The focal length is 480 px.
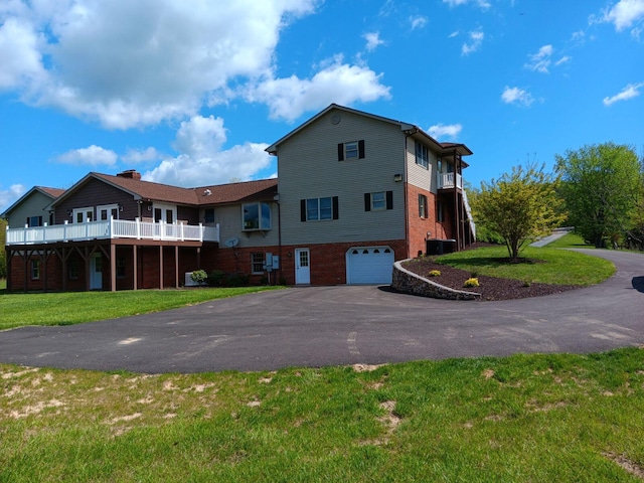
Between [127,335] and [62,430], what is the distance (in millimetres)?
5242

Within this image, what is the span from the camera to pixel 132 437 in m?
4.91

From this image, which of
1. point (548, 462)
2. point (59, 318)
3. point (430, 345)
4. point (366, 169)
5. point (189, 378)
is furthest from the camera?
point (366, 169)

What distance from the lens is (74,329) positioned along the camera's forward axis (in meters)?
11.3

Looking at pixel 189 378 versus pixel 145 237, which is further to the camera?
pixel 145 237

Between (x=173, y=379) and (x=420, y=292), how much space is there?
12.5 metres

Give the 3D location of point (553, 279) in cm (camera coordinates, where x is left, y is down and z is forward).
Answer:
(-818, 133, 1686)

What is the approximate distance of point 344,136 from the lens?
25688 mm

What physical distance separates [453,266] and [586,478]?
16.8 m

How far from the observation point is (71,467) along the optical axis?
14.2 ft

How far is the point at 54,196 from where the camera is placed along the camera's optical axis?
106 feet

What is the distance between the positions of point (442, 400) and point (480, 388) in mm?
604

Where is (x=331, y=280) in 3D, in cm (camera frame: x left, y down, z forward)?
(-52, 209, 2578)

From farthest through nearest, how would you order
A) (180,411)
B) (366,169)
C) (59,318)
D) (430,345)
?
(366,169) → (59,318) → (430,345) → (180,411)

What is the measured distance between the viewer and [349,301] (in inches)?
630

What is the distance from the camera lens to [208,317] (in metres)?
13.0

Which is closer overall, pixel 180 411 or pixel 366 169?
pixel 180 411

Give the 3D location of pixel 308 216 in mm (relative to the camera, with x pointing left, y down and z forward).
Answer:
(755, -1371, 26578)

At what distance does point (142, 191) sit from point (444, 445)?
26587 millimetres

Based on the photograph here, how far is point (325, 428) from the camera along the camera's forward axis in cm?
485

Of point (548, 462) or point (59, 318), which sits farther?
point (59, 318)

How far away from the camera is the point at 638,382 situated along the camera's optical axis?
5.60 meters

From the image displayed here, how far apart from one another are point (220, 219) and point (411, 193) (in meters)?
12.2
